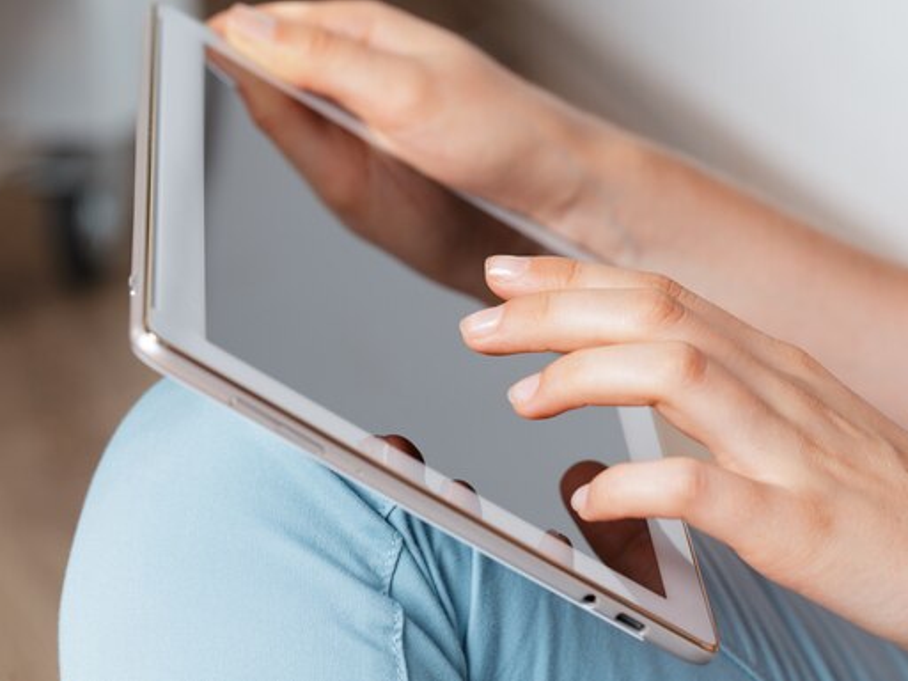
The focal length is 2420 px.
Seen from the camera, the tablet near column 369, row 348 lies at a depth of 71.2cm.
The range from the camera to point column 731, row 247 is 91.0cm.
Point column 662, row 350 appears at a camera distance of 65.0cm.
